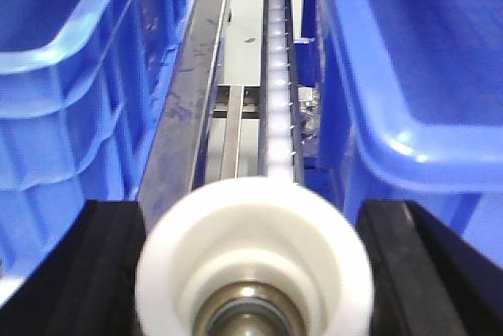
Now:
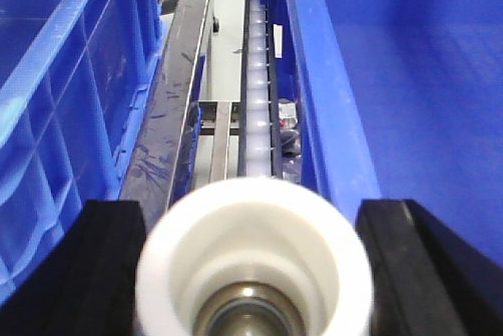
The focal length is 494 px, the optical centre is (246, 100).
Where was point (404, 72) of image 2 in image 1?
[414, 39]
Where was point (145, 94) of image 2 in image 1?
[174, 53]
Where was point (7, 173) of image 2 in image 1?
[81, 77]
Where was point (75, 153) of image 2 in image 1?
[124, 83]
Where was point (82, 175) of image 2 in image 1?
[128, 104]
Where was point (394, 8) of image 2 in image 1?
out of view
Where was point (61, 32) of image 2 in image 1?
out of view
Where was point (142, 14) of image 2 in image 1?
out of view
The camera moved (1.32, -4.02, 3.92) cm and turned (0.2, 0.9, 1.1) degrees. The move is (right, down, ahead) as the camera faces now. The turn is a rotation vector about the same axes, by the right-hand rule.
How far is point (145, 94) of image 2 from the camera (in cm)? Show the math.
In image 1: (174, 53)
Lens distortion: small
Corrected for the turn = (174, 53) rotated by (-0.2, -0.9, -1.1) degrees = (165, 56)
Parallax in y = 56 - 94 = -38 px
Pixels from centre = 56 - 100 = -44 px
Depth = (focal length * move down - pixels from centre * move ahead) / parallax = (494 * (-4.02) - (-44) * 3.92) / (-38) = (-1985.88 - (-172.48)) / (-38) = -1813.4 / (-38) = 47.7 cm
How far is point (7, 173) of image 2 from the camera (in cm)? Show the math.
In image 1: (81, 77)
Lens distortion: small
Corrected for the turn = (81, 77) rotated by (-0.2, -0.9, -1.1) degrees = (72, 82)
Parallax in y = 82 - 173 = -91 px
Pixels from centre = 82 - 100 = -18 px
Depth = (focal length * move down - pixels from centre * move ahead) / parallax = (494 * (-4.02) - (-18) * 3.92) / (-91) = (-1985.88 - (-70.56)) / (-91) = -1915.32 / (-91) = 21.0 cm
